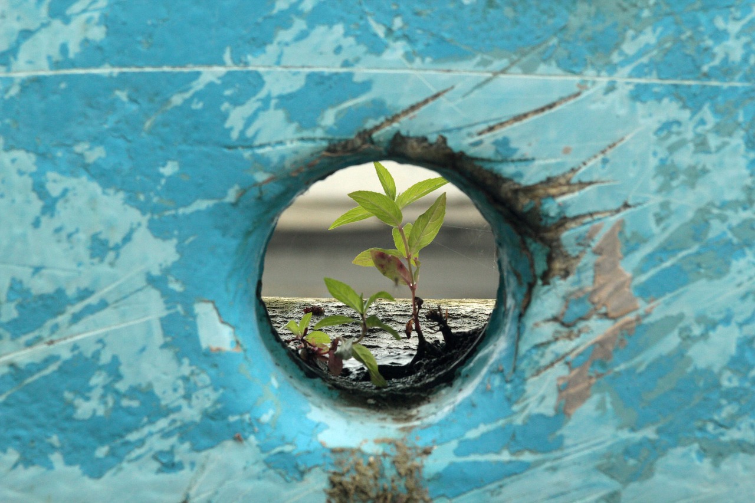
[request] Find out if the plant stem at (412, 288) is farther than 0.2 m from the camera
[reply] yes
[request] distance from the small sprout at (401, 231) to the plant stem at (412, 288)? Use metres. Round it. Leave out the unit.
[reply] 0.03
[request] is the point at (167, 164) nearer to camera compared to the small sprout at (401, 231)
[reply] yes
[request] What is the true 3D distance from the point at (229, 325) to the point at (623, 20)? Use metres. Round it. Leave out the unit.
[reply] 0.14
